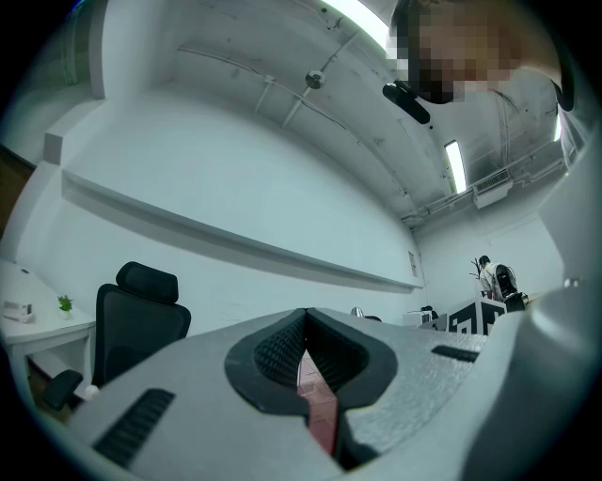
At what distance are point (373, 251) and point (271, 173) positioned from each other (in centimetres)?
157.2

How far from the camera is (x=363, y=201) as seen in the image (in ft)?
6.940

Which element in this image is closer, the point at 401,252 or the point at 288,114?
the point at 288,114

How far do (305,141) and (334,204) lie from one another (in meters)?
1.051

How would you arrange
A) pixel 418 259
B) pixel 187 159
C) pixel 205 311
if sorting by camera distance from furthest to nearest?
pixel 418 259 → pixel 187 159 → pixel 205 311

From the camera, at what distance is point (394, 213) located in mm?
2967

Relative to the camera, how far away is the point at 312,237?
124.1cm

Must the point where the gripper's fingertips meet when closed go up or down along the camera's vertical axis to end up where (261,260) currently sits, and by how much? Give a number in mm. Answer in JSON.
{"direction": "down", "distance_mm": 114}

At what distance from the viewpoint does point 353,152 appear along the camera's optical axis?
189.4 centimetres

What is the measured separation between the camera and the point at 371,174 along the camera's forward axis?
220.3 cm

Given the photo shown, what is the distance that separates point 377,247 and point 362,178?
1.270m

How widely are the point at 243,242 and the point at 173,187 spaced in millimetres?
613

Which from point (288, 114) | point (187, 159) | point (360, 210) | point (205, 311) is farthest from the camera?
point (360, 210)

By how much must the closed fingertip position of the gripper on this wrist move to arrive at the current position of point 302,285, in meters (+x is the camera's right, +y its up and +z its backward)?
(-0.009, -0.343, -1.068)

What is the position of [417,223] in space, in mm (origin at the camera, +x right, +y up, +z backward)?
(3091, 427, -3207)

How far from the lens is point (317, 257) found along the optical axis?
1.192 metres

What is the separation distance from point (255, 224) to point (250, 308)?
0.585 m

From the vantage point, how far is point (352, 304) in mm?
1431

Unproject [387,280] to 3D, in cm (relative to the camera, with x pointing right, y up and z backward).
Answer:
(125.6, -61.9, -188.2)

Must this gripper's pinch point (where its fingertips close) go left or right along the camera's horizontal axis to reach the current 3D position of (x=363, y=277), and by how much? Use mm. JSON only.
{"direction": "right", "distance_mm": 777}

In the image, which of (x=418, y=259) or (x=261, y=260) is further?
(x=418, y=259)

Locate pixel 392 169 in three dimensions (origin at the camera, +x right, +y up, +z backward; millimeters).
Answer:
(1700, 1312, -2256)

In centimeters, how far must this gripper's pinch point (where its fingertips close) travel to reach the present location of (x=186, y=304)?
95.4

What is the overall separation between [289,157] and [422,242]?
13.192 feet

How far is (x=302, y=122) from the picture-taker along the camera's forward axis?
1559 millimetres

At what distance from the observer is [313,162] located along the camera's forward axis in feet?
5.523

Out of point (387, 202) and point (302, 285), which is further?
point (387, 202)
